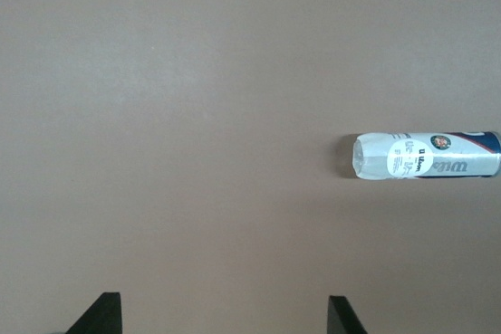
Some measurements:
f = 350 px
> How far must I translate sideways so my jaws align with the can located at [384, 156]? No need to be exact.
216 mm to the right or so.
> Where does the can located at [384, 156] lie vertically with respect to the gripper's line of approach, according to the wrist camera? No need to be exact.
Jog 71 mm up.
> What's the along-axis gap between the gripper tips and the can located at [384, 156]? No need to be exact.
Something like 370 mm.
